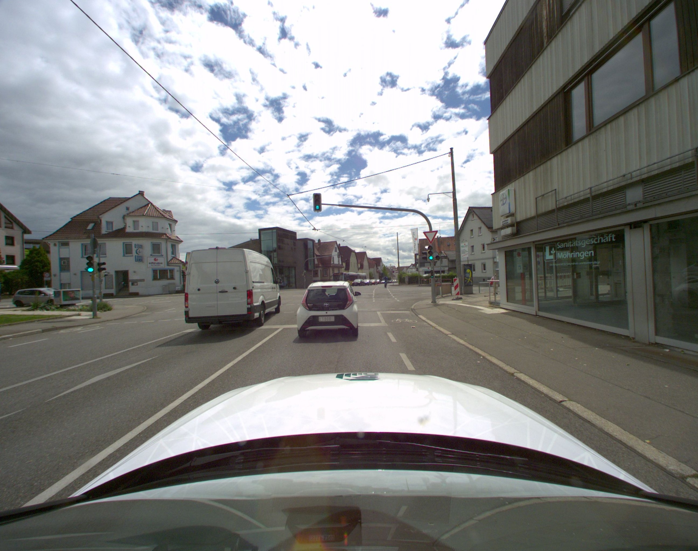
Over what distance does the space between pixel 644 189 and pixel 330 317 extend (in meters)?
6.83

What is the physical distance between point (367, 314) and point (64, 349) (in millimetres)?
9082

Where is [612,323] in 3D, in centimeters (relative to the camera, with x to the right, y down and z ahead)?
(573, 108, 578)

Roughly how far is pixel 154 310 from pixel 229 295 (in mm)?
13287

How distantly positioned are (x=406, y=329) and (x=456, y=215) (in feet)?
55.6

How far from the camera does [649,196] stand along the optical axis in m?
4.87

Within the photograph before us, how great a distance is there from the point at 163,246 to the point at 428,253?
2515 inches

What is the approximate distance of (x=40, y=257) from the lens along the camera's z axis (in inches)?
1484

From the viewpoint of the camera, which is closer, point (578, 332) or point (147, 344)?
point (578, 332)

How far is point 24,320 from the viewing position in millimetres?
11210

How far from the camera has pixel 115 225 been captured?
33.9 metres

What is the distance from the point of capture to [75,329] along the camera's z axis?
10.3m

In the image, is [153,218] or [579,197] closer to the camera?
[579,197]

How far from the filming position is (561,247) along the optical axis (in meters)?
7.14

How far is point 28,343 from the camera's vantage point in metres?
7.96

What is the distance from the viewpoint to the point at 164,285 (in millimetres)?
34647

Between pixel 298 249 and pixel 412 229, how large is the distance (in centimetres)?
2268

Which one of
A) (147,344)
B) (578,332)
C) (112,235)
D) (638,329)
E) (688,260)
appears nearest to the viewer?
(638,329)

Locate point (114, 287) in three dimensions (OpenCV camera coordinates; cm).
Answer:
(-3022, 164, 3302)

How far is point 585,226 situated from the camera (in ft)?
19.4

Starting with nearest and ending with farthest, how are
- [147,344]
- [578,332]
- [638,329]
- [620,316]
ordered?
[638,329] < [620,316] < [578,332] < [147,344]

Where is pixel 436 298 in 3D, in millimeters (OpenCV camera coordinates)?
(5646, 1635, 17822)
